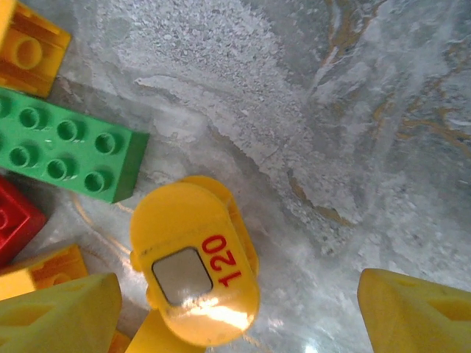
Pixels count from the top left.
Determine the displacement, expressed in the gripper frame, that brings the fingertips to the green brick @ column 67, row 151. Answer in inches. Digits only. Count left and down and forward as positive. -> (2.7, -1.3, 1.6)
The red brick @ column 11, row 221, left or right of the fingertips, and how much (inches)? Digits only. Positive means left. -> 3.7
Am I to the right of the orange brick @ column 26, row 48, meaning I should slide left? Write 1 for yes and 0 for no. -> 1
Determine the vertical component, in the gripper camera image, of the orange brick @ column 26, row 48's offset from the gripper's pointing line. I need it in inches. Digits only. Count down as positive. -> -2.8
